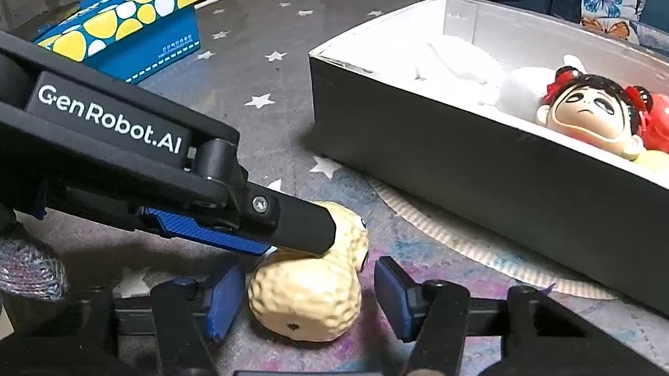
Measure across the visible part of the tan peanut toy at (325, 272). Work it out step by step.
True size: about 5.7 cm
Opposite edges: (272, 332), (366, 228)
Size in pixels = sqrt((366 - 272)^2 + (332 - 228)^2) = 140 px
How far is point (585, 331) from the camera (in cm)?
6.1
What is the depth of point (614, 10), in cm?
109.7
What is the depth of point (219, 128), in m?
0.095
